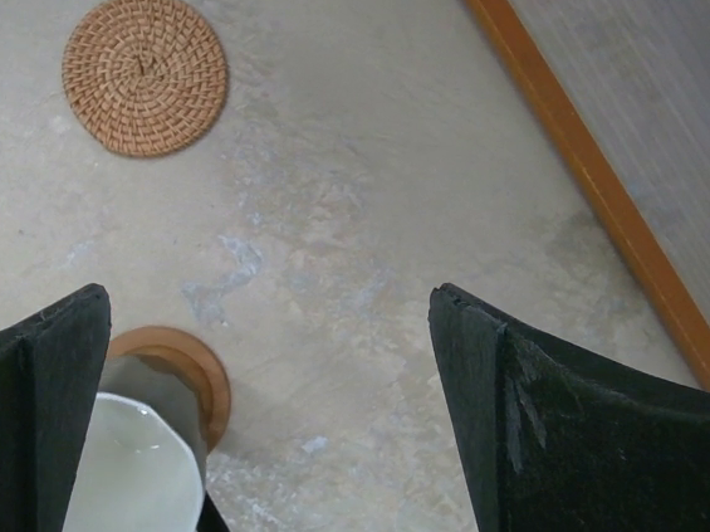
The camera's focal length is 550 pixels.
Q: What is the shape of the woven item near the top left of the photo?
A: The woven item is round.
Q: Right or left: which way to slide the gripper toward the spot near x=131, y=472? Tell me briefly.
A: I'm going with left.
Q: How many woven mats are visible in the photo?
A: There is one woven mat visible.
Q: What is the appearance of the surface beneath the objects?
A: The surface is a mottled greyish-beige with paler patches, resembling stone or concrete.
